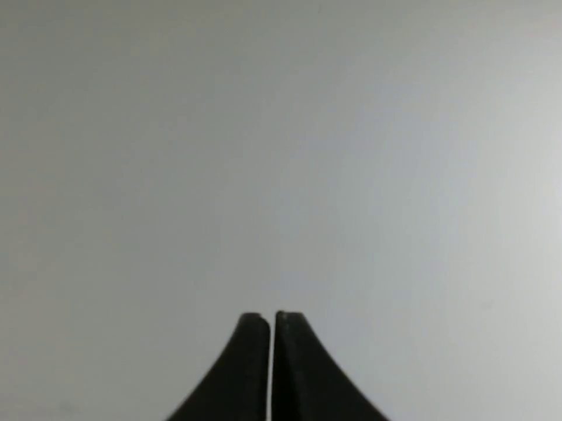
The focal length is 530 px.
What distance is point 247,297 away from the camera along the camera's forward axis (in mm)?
319

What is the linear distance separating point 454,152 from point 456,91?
0.04 metres

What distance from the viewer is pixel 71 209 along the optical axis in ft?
1.07

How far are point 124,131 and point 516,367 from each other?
0.923ft

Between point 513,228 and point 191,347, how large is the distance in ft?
0.69

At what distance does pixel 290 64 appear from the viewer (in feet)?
1.17

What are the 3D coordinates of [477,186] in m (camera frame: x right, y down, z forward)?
(0.125, -0.015, 0.343)

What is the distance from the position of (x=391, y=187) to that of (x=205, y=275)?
130 mm

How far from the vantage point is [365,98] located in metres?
0.35

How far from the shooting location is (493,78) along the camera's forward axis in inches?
14.21

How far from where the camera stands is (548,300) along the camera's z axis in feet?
1.07

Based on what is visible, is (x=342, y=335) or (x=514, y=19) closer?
(x=342, y=335)

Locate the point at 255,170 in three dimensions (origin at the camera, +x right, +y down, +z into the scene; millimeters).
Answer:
(-16, -26, 338)

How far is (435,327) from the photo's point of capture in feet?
1.05

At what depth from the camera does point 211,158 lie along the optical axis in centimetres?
33.9

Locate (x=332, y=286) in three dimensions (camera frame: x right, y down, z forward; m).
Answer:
(0.032, 0.047, 0.323)

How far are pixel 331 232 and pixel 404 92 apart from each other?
108mm

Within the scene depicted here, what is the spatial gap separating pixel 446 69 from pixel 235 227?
17.8 cm

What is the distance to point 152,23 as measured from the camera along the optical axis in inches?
14.14
